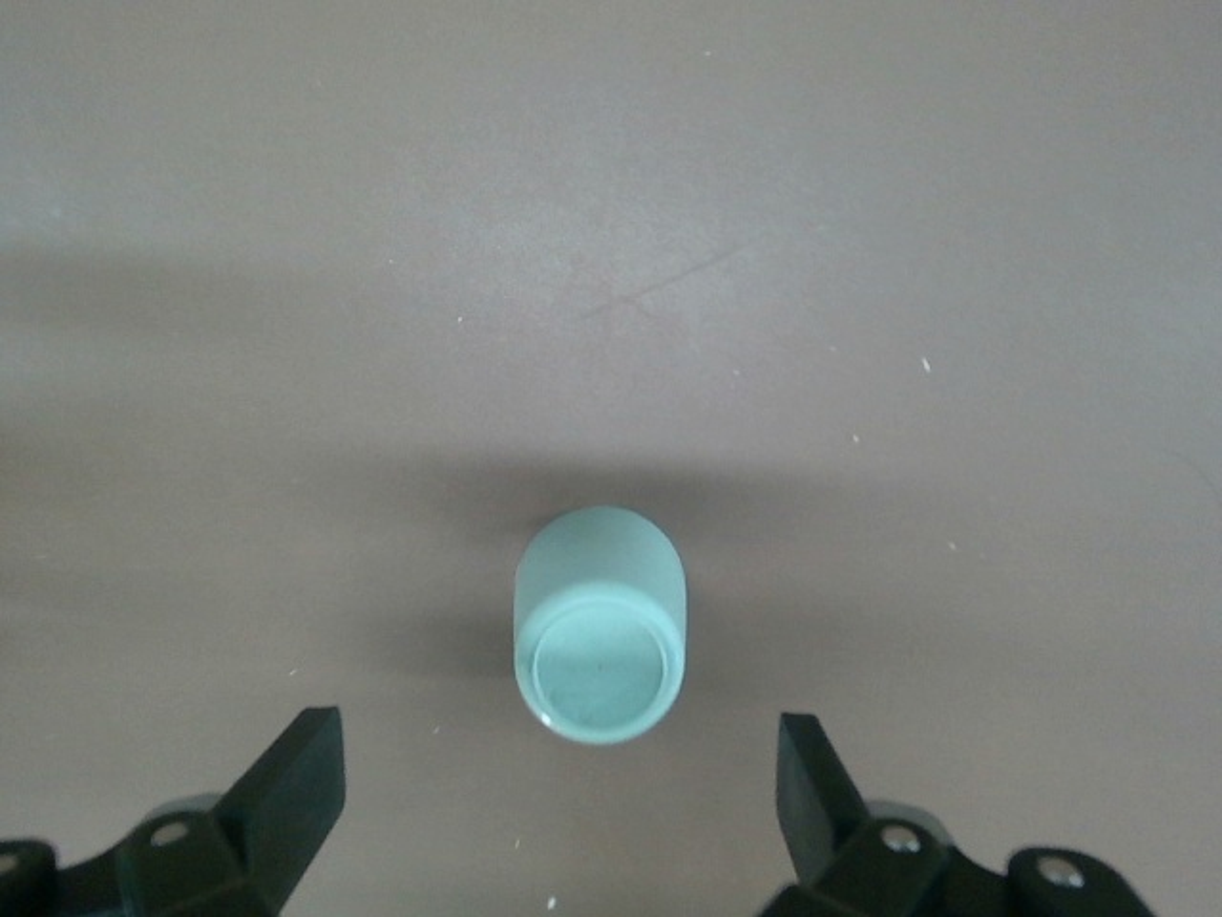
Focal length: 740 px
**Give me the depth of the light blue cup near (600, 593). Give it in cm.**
roughly 24 cm

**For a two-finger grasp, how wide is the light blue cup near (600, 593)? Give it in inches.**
roughly 2 in

